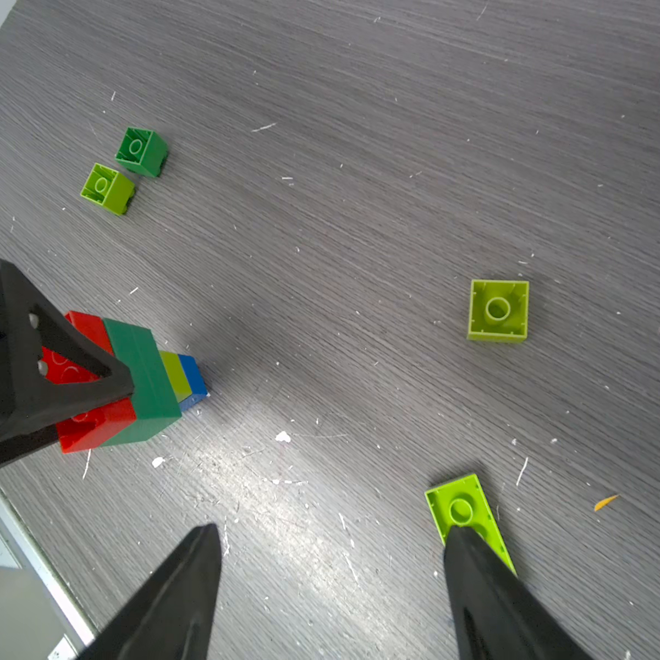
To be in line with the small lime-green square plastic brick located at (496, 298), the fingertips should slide 9.0cm to the right.
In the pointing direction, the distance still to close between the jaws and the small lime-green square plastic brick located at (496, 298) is 14.4cm.
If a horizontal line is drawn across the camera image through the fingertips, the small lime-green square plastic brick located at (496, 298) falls above it.
